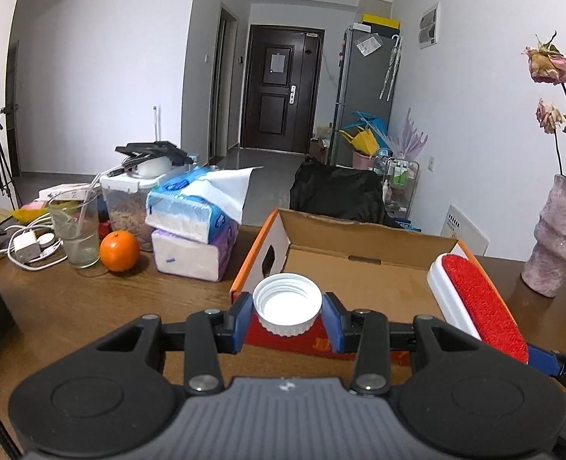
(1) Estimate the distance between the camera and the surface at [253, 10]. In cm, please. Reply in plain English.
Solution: In camera coordinates, the surface at [253, 10] has a depth of 357.3 centimetres.
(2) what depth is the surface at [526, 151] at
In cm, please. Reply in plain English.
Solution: The surface at [526, 151] has a depth from the camera of 75.3 centimetres.
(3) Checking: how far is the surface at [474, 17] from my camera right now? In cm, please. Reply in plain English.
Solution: The range from the camera to the surface at [474, 17] is 95.5 centimetres.
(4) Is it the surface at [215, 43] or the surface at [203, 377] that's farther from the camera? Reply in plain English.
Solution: Checking the surface at [215, 43] against the surface at [203, 377], the farther from the camera turns out to be the surface at [215, 43].
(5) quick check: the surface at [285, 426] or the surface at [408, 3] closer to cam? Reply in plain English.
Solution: Weighing the surface at [285, 426] against the surface at [408, 3] for camera distance, the nearer is the surface at [285, 426].
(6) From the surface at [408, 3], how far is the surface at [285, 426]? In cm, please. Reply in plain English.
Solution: distance from the surface at [408, 3] to the surface at [285, 426] is roughly 323.7 centimetres
